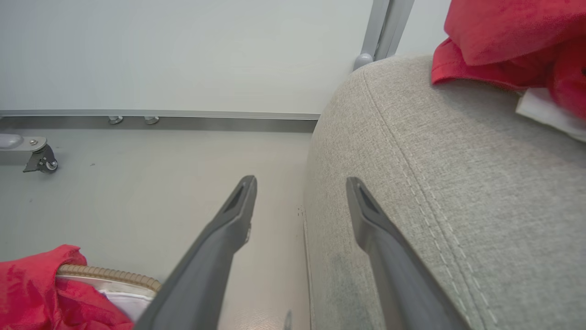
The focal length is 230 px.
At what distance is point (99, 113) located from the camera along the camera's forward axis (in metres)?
0.596

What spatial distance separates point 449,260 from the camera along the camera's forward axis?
104 mm

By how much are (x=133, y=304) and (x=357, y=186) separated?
1.163 ft

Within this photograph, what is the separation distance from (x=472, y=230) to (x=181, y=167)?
2.015 feet

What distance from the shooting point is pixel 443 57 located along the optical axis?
0.550 ft

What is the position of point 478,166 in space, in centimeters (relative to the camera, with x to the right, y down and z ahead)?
(10.5, -0.9, 12.1)

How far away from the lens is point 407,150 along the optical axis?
0.149m

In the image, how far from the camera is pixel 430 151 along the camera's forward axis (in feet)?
0.459

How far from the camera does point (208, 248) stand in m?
0.072

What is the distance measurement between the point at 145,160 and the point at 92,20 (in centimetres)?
31.9

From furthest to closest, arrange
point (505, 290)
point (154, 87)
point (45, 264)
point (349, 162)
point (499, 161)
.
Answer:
1. point (154, 87)
2. point (45, 264)
3. point (349, 162)
4. point (499, 161)
5. point (505, 290)

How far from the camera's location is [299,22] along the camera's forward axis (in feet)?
1.462

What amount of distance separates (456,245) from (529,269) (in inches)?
1.09

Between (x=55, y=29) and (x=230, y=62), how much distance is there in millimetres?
371

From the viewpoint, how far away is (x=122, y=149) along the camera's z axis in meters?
0.618

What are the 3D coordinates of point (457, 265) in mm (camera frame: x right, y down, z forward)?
(77, 39, 101)

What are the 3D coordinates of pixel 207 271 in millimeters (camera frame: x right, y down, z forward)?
(-25, 26, 66)

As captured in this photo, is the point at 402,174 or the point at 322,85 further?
the point at 322,85

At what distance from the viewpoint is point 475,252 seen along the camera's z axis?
0.099 metres

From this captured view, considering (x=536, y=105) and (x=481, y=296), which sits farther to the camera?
(x=536, y=105)

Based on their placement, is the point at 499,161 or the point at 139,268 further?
the point at 139,268

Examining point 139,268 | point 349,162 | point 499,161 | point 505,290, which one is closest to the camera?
point 505,290

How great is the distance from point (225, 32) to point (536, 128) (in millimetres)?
517
